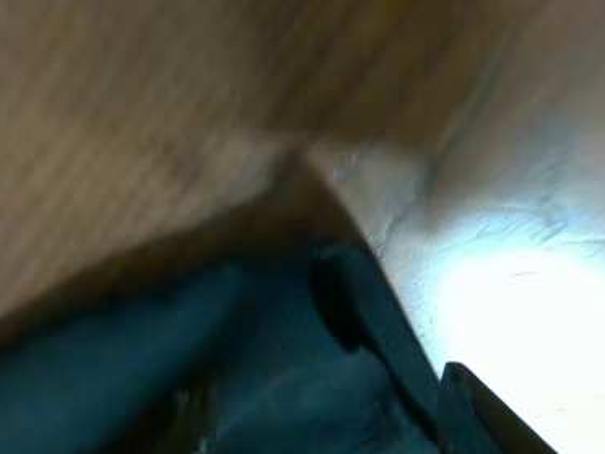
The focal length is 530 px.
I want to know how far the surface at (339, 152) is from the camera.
11.6 cm
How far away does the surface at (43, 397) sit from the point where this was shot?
16.5 cm
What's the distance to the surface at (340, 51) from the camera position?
10.8 cm
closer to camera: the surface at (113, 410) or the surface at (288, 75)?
the surface at (288, 75)
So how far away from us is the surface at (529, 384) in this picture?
12.9 cm
